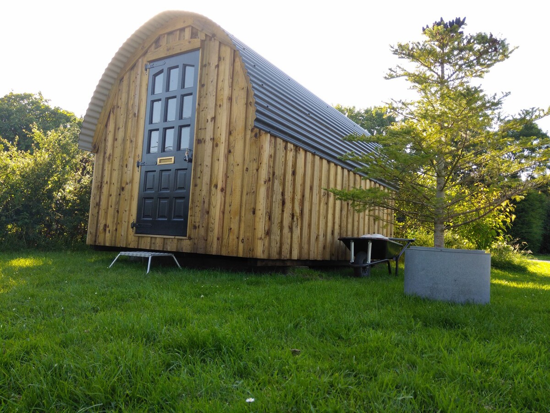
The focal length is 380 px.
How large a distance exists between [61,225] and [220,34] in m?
6.66

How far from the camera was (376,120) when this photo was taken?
29.7 meters

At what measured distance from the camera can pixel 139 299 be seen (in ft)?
12.1

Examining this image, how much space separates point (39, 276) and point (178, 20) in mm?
5119

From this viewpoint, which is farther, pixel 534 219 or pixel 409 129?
pixel 534 219

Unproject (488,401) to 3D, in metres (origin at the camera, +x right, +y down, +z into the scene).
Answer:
(1.03, 0.94, 1.82)

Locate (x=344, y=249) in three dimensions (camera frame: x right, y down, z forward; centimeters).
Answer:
(148, 90, 795)

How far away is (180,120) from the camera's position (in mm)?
6867

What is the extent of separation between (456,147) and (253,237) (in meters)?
3.03

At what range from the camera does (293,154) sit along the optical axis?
6.36 meters

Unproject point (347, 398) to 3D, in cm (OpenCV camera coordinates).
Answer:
(35, 93, 184)

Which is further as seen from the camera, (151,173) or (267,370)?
(151,173)

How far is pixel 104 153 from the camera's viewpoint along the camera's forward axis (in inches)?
316

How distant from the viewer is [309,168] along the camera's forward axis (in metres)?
6.75

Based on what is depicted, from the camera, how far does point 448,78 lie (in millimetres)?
5082

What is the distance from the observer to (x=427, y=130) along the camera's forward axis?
4.88 m

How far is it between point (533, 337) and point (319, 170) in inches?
185

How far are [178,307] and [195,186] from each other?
3424 millimetres

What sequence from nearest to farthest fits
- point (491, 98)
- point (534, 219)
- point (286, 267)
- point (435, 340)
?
1. point (435, 340)
2. point (491, 98)
3. point (286, 267)
4. point (534, 219)

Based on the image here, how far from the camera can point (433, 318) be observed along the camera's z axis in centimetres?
319

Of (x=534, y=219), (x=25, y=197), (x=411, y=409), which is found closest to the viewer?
(x=411, y=409)

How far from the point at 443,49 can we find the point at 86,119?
6.71 metres

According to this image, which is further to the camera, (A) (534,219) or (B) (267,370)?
(A) (534,219)
